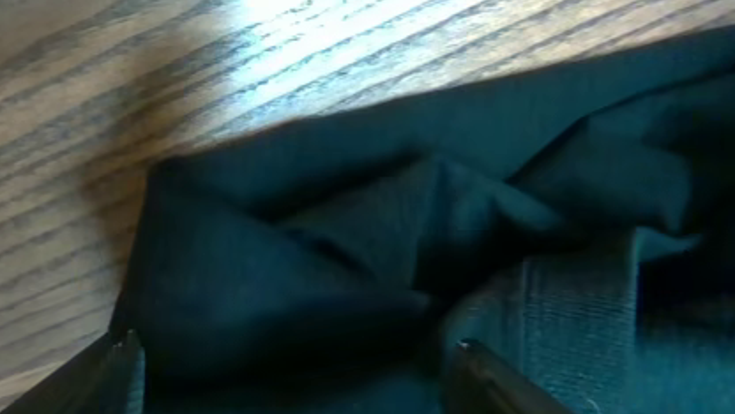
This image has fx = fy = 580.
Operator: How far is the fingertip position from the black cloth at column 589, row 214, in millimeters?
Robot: 118
